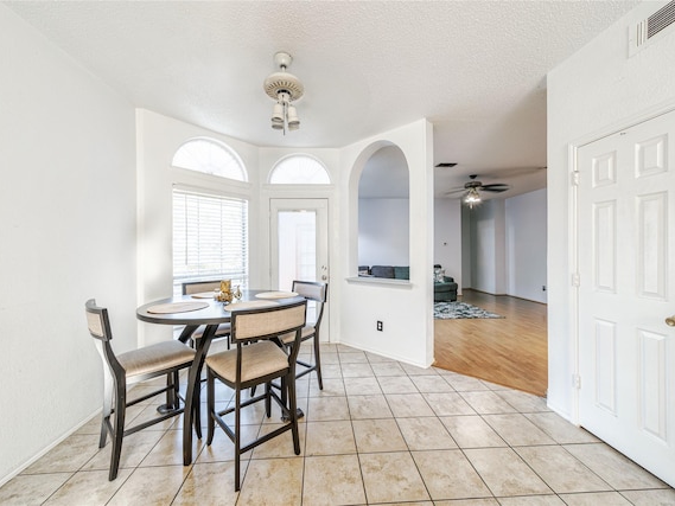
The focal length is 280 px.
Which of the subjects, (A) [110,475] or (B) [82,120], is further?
(B) [82,120]

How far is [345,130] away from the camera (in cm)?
323

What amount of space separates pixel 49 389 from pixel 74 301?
57 centimetres

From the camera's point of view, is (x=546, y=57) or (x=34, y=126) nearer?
(x=34, y=126)

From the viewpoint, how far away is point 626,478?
61.1 inches

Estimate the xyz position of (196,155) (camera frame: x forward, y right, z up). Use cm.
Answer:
(314, -161, 111)

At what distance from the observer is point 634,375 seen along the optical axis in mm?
1653

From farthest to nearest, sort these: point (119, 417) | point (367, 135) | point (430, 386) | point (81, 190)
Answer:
1. point (367, 135)
2. point (430, 386)
3. point (81, 190)
4. point (119, 417)

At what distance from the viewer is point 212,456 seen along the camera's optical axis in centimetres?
170

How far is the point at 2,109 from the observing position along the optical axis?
1.54m

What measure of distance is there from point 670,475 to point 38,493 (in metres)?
3.33

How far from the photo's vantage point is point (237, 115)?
9.21 feet

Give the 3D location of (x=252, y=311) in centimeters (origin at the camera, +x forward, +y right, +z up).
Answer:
(152, -47, -32)

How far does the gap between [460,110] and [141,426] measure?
3.64 metres

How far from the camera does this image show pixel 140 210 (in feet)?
8.73

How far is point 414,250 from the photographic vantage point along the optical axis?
10.2 feet

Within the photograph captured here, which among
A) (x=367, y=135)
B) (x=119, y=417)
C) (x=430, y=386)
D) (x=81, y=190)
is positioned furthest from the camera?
(x=367, y=135)

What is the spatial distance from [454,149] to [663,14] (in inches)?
99.1

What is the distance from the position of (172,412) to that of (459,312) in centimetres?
544

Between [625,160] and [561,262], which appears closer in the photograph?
[625,160]

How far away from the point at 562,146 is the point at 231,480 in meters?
3.12

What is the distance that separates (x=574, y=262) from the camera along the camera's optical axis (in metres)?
2.02

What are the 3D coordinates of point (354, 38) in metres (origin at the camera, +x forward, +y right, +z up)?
(1.79, 0.10, 1.39)
